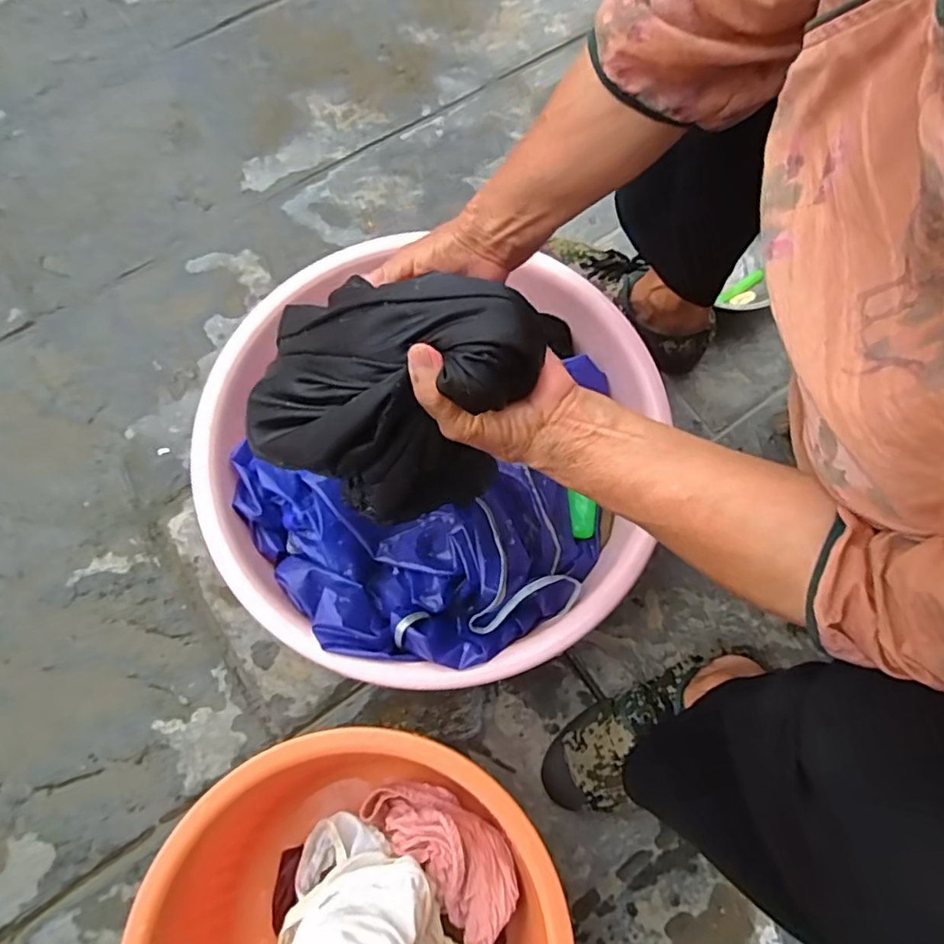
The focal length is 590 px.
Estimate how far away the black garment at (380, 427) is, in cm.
39.1
